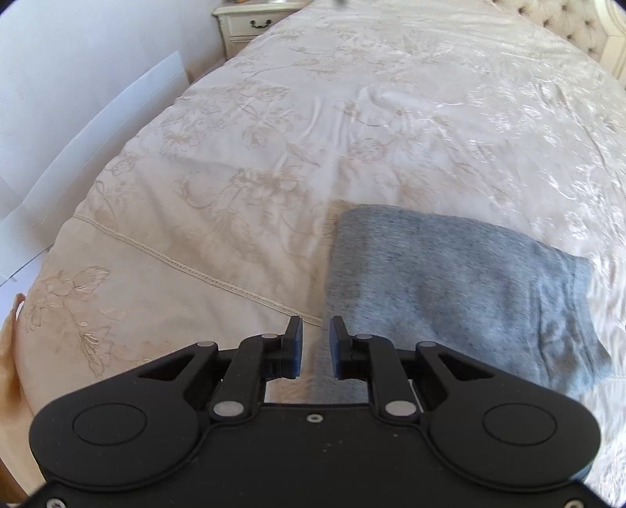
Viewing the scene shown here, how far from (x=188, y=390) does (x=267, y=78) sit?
0.519 meters

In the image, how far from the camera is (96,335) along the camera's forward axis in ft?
0.771

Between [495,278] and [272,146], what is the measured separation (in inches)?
11.61

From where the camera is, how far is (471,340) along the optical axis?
21.4 cm

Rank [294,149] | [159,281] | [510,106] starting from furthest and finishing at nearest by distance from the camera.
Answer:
[510,106] → [294,149] → [159,281]

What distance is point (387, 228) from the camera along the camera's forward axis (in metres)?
0.260

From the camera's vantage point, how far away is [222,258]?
0.918 ft

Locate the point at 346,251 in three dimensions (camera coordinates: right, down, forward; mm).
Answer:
(26, -7, 260)

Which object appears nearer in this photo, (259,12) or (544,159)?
(544,159)

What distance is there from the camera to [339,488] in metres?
0.039

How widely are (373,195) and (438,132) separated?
0.573 ft

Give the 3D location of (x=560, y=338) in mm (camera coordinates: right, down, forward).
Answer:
(240, 78, 206)

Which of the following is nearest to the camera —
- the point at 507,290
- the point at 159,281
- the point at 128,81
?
the point at 507,290

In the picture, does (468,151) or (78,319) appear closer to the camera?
(78,319)

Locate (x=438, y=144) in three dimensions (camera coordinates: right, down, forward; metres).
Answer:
(0.169, -0.160, 0.359)

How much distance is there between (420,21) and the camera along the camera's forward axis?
2.285 ft

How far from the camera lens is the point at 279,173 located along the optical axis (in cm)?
32.5

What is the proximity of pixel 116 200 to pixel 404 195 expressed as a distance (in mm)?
362

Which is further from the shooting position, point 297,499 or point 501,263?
point 501,263

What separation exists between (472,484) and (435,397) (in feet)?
0.120

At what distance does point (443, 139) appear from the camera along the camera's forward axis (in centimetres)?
36.5

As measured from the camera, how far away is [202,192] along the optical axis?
31.8cm

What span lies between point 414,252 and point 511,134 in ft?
1.162
